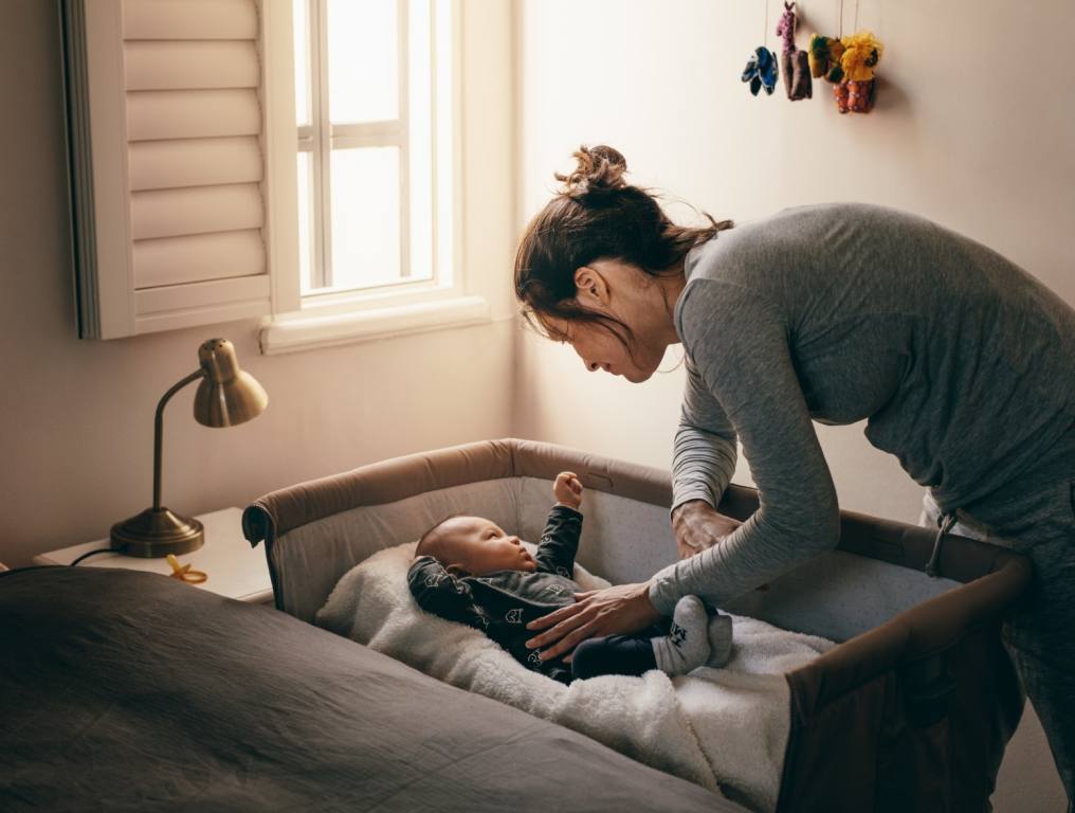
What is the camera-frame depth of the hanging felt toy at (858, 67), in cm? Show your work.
Edges: (863, 31), (851, 113)
Real size across the view: about 14.7 cm
Apparent size = sqrt((863 - 851)^2 + (113 - 31)^2) = 83 px
Focal length: about 1220 px
Distance from the camera = focal length * real size / apparent size = 1220 * 14.7 / 83 = 216.1 cm
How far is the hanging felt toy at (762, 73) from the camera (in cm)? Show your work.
Edges: (757, 47), (757, 95)
Real size across the view: about 9.1 cm
Apparent size = 95 - 47 = 48 px
Distance from the camera = focal length * real size / apparent size = 1220 * 9.1 / 48 = 231.3 cm
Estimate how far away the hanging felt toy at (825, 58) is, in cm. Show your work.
Edges: (825, 35), (825, 80)
Real size across the view: about 8.1 cm
Apparent size = 80 - 35 = 45 px
Distance from the camera = focal length * real size / apparent size = 1220 * 8.1 / 45 = 219.6 cm
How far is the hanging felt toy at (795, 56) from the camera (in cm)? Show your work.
Edges: (785, 0), (802, 100)
Real size across the view: about 18.8 cm
Apparent size = sqrt((802 - 785)^2 + (100 - 0)^2) = 101 px
Distance from the camera = focal length * real size / apparent size = 1220 * 18.8 / 101 = 227.1 cm
